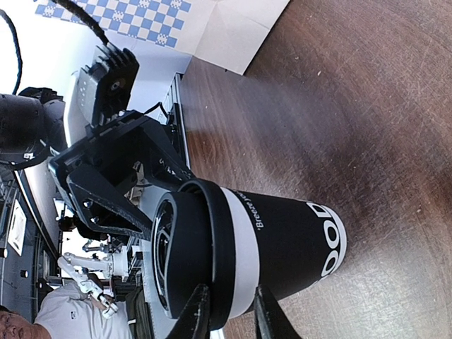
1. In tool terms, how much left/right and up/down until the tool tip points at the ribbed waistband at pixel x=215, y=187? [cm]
I'd need a view that shows the ribbed waistband, and this one doesn't.
